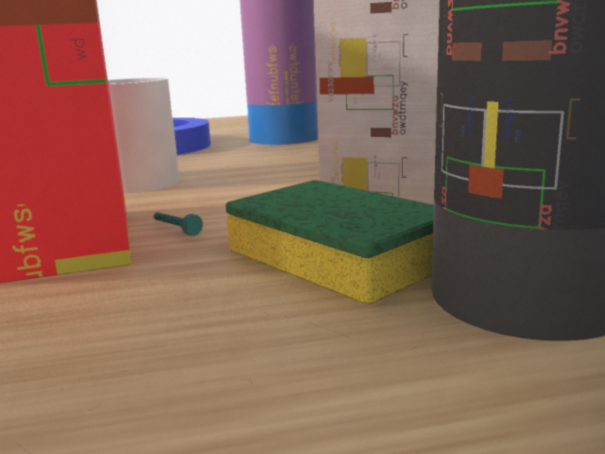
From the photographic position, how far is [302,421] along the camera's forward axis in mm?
165

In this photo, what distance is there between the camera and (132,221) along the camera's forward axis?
359 millimetres

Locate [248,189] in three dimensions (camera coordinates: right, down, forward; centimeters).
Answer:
(-3.9, -2.7, 42.4)

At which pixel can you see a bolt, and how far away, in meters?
(186, 223), 0.321 meters

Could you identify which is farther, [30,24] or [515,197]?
[30,24]

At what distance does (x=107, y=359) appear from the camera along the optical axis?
0.20 m

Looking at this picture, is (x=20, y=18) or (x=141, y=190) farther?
(x=141, y=190)

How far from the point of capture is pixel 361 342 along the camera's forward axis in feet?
0.68

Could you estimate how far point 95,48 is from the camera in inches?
10.08

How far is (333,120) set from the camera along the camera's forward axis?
364 millimetres

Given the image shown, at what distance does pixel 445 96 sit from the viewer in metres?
0.21

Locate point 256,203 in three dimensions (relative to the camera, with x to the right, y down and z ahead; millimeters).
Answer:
(-22, -11, 287)

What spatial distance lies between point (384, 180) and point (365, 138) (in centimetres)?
2.8

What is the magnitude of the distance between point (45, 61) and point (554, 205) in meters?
0.21

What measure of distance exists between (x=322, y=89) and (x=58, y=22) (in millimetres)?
161

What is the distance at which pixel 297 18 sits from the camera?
564mm

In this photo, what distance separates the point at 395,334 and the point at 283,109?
1.341 feet
